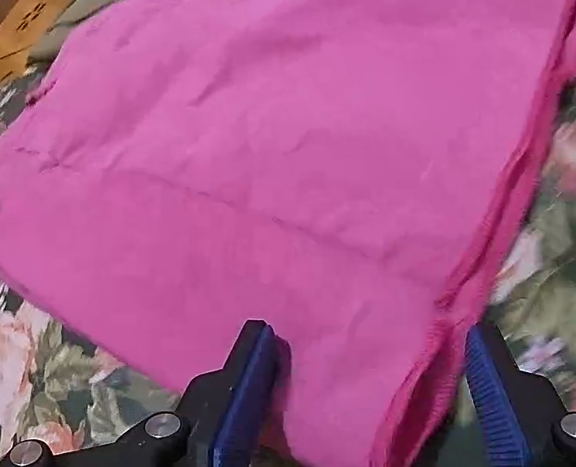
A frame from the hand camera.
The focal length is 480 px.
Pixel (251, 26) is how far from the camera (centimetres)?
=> Estimated at 21.2 centimetres.
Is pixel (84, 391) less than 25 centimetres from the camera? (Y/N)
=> Y
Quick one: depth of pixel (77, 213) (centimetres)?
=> Pixel (77, 213) sits about 17.9 centimetres away.
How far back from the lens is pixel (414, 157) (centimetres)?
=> 15.7 centimetres from the camera.
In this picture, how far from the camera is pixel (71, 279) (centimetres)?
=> Its depth is about 16.2 centimetres.
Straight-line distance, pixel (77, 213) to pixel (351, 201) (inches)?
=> approx 4.3 inches
